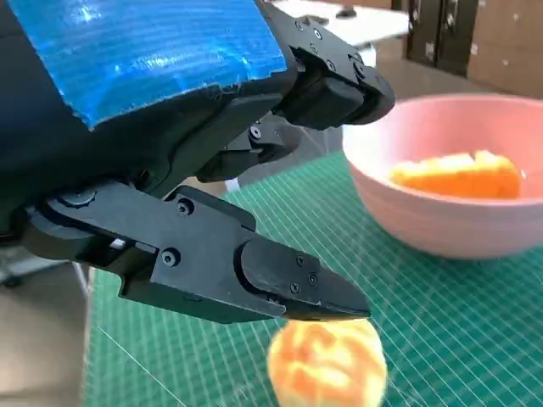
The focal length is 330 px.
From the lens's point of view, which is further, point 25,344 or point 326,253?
point 25,344

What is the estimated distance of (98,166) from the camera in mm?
61

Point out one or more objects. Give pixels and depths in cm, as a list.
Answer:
- round golden bun (329,365): 19.2 cm
- green gridded worktop (476,331): 23.6 cm
- pink bowl (425,220): 23.6 cm

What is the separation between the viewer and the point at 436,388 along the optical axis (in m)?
0.210

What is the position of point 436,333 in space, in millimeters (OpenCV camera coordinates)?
(121, 93, 240)

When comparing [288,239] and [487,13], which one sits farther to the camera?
[487,13]

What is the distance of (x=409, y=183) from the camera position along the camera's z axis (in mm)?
278

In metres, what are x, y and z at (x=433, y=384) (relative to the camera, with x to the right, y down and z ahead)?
(0.105, 0.115, 0.212)

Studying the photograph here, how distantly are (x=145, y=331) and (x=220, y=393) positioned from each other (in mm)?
94

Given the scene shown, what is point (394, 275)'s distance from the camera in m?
0.290

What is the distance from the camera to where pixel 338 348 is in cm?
19.8

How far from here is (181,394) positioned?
0.235m

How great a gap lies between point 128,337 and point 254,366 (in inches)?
4.61

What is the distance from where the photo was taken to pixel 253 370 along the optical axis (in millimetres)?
241

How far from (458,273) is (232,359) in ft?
0.654

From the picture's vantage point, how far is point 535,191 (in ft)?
0.942

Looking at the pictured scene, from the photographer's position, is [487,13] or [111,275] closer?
[111,275]

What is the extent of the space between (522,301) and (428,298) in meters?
0.065
